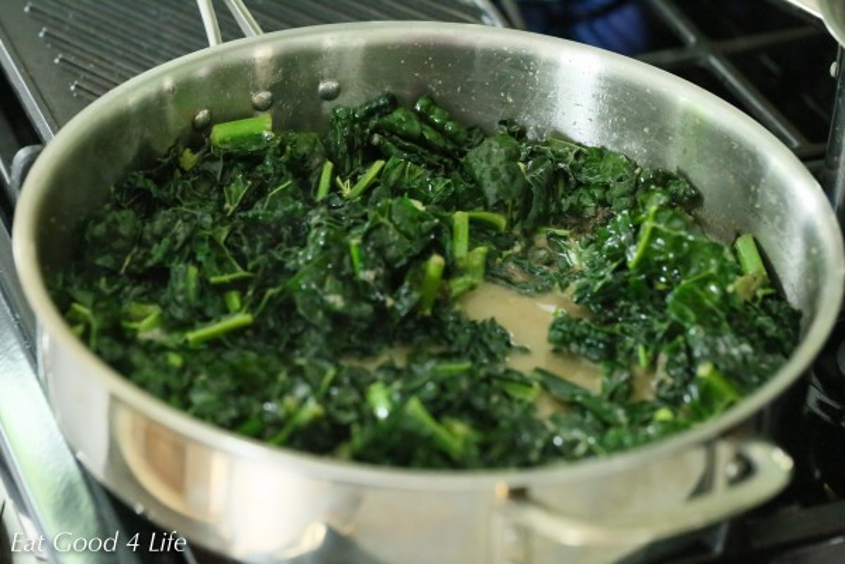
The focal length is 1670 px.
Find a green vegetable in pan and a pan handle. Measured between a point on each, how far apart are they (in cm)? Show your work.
Green vegetable in pan: pixel (402, 275), depth ≈ 65.5 cm
Pan handle: pixel (659, 523), depth ≈ 50.1 cm
Offset across the image ≈ 10.9 cm
Depth offset = 65.5 − 50.1 = 15.4 cm
Straight-line distance = √(offset across the image² + depth offset²) = √(10.9² + 15.4²) = 18.9 cm
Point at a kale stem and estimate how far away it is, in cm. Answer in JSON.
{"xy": [218, 329], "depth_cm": 61.7}
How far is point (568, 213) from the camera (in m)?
0.720
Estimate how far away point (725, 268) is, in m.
0.646
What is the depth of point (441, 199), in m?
0.701
